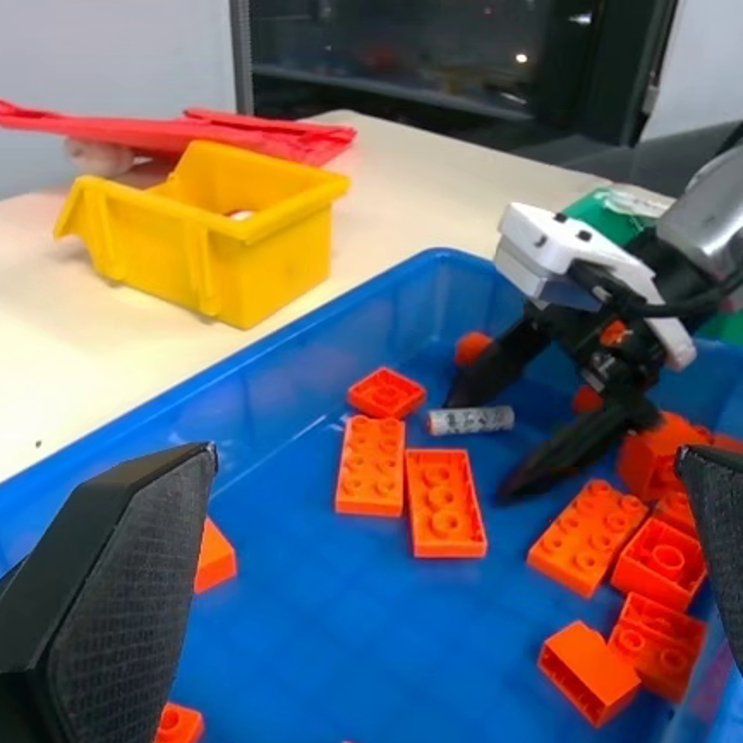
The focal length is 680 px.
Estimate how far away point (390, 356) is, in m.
0.399
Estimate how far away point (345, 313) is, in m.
0.348
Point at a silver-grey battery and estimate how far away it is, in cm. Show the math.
Location: (486, 419)
Edge pixels: (427, 423), (513, 418)
Span in pixels = √((513 - 427)² + (423 - 418)²) = 86 px
Actual span ≈ 4.7 cm
Distance = focal length · actual span / span in pixels = 680 · 4.7 / 86 = 37.2 cm
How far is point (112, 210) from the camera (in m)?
0.443
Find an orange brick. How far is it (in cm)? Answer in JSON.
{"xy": [575, 553], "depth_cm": 28.7}
